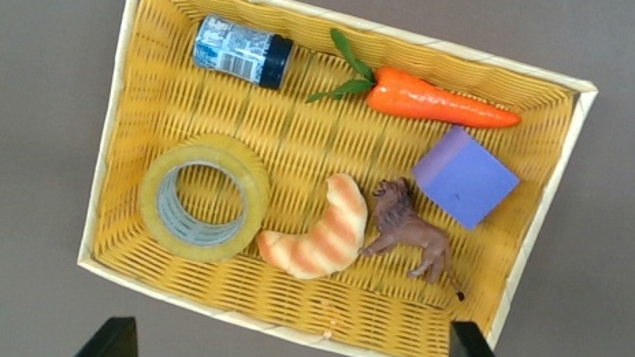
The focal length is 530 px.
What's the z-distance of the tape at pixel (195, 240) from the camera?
490 mm from the camera.
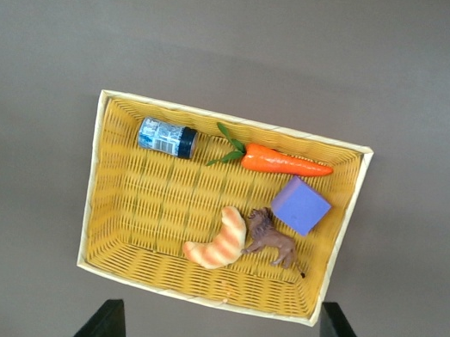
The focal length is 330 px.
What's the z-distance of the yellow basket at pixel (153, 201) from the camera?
553 mm from the camera.
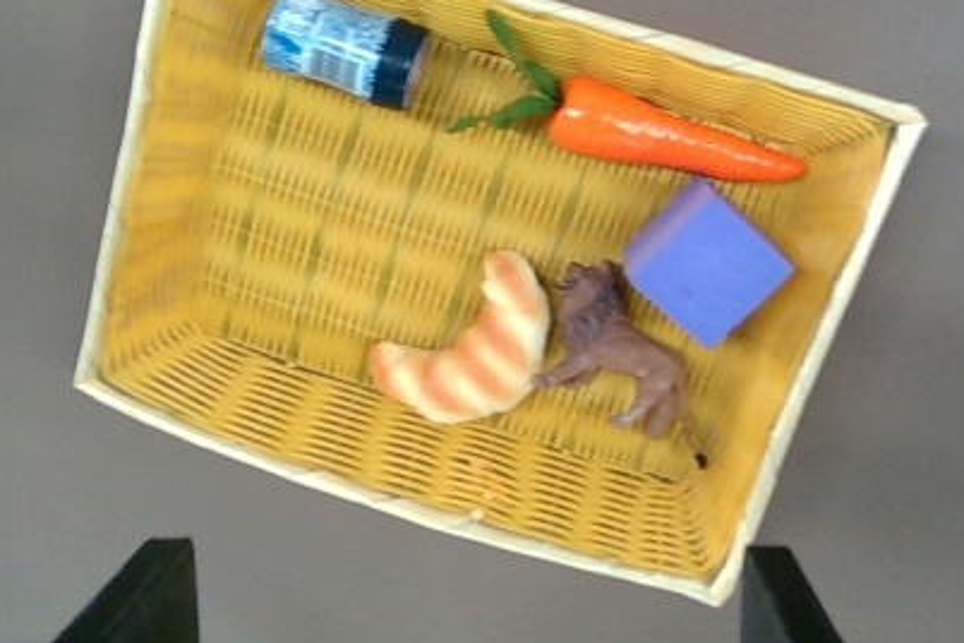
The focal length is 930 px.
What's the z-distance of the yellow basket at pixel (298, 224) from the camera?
552 mm from the camera.
